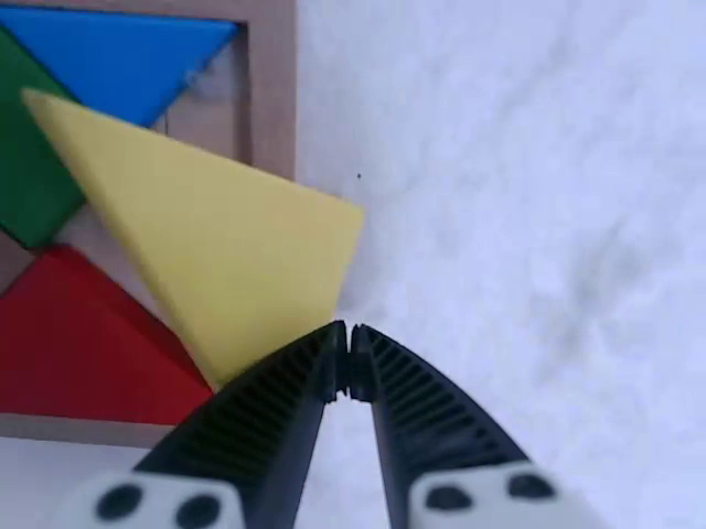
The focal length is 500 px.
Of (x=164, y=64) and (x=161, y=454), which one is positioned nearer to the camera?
(x=161, y=454)

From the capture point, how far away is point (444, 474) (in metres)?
0.078

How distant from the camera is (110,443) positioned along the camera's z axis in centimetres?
15.2

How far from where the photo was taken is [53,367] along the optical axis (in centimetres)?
14.1

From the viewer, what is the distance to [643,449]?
151 mm

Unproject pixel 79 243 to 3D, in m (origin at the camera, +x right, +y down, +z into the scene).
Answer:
(-0.071, -0.004, 0.134)

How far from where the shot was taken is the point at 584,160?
0.393 feet

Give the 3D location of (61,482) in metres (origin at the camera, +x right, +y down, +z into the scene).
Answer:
(-0.096, 0.076, 0.169)

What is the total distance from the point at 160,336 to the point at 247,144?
5.9 centimetres

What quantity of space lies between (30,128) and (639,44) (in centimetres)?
13.6

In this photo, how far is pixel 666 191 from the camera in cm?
12.0

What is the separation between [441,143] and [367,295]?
4.4 centimetres

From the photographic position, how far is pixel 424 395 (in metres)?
0.100

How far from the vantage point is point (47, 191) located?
12.1cm

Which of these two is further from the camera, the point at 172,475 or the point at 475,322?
the point at 475,322

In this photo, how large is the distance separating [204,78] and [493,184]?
73 mm
